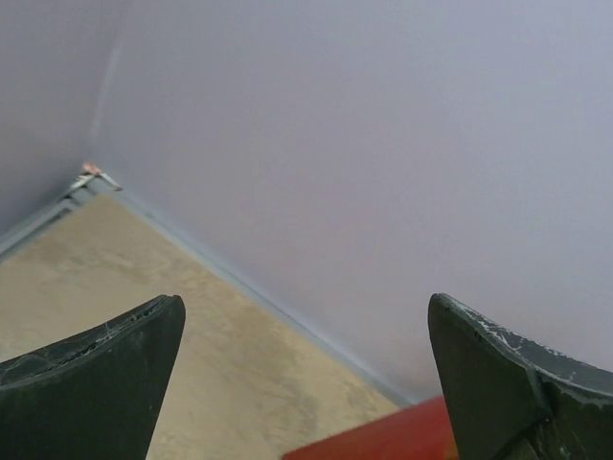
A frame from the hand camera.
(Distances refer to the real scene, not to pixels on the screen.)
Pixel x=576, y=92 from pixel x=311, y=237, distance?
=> My estimate is 13.0 inches.
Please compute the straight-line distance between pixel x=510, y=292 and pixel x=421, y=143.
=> Roughly 8.6 inches.
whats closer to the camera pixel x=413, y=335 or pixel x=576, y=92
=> That would be pixel x=576, y=92.
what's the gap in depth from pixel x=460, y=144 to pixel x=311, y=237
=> By about 5.6 inches.
